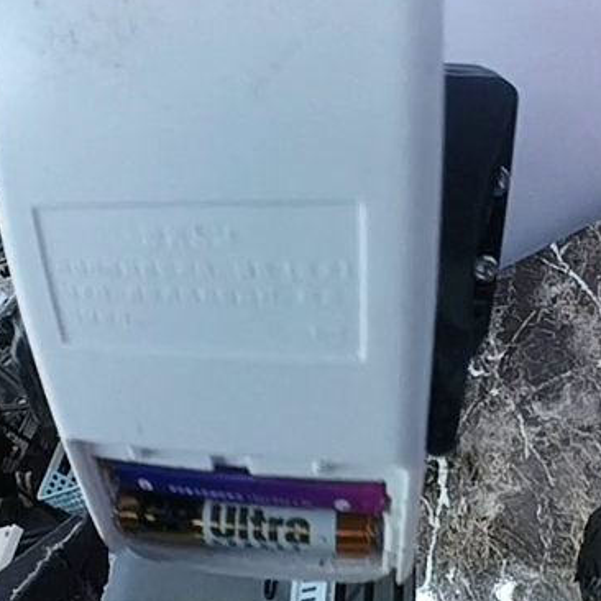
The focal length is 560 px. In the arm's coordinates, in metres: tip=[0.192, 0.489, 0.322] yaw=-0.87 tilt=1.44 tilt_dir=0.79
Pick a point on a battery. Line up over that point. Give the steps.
Battery: pixel (148, 516)
Spot straight below the gripper: (344, 555)
Gap right in the picture ≈ -0.019 m
Gap up in the picture ≈ -0.001 m
Picture right, in the arm's axes = (cos(yaw), sin(yaw)) = (cos(-0.87), sin(-0.87)) = (0.645, -0.764)
Picture up, in the arm's axes = (-sin(yaw), cos(yaw)) = (0.764, 0.645)
Move = gap right × picture right + gap up × picture up = -0.019 × (0.645, -0.764) + (-0.001) × (0.764, 0.645) = (-0.013, 0.014) m
Target = tip + move = (0.192, 0.489) + (-0.013, 0.014) = (0.179, 0.503) m
Length of the move = √((-0.013)² + 0.014²) = 0.019 m
Lined up already (within 0.02 m)? 0.019 < 0.02, so yes
